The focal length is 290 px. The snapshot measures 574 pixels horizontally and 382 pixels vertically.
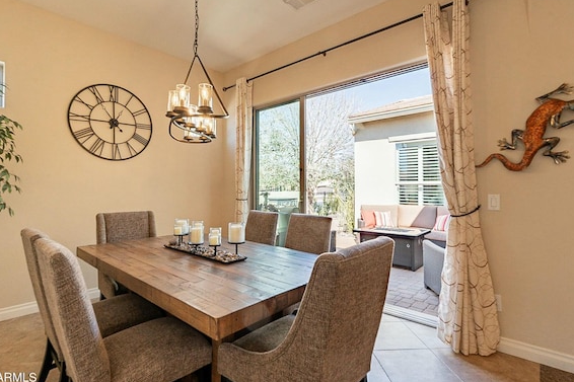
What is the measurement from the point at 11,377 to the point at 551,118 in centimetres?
397

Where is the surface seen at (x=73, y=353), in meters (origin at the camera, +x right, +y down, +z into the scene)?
(-0.78, 0.59, 1.08)

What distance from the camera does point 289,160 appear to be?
391 cm

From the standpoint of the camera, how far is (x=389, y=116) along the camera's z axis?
19.9 feet

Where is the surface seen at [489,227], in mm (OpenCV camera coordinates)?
(1572, 280, 2240)

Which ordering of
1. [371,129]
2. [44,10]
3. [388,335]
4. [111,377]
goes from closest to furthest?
1. [111,377]
2. [388,335]
3. [44,10]
4. [371,129]

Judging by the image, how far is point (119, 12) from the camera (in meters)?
2.95

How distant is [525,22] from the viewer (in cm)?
205

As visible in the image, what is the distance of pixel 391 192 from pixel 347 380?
5.57 m

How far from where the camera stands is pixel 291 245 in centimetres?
256

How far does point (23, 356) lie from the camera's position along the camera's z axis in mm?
2145

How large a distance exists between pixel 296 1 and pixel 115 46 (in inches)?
89.1

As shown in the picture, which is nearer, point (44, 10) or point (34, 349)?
point (34, 349)

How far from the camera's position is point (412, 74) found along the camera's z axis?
2981 millimetres

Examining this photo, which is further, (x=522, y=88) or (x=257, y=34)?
(x=257, y=34)

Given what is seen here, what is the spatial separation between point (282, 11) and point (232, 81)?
1690mm

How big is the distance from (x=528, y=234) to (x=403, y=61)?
1756 mm

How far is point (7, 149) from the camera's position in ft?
8.92

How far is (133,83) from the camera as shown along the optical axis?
3579 mm

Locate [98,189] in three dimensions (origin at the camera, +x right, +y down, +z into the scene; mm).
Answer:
(-2166, -17, 3324)

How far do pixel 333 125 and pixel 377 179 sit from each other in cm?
193

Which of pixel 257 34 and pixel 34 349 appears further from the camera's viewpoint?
pixel 257 34

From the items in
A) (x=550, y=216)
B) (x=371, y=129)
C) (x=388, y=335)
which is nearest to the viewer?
(x=550, y=216)
